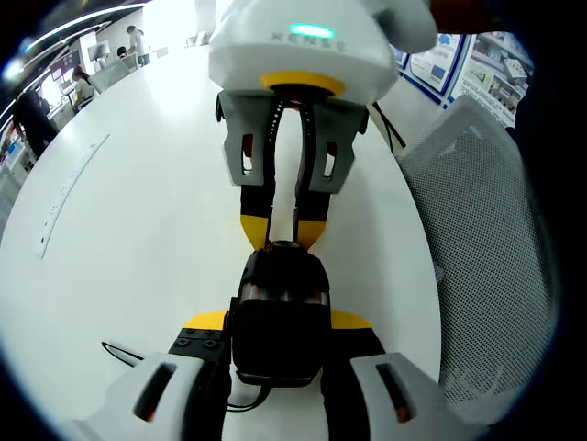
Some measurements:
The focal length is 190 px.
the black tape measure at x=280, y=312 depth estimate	7.5 cm
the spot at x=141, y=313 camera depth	12.6 cm
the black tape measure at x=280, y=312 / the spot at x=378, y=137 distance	35.4 cm
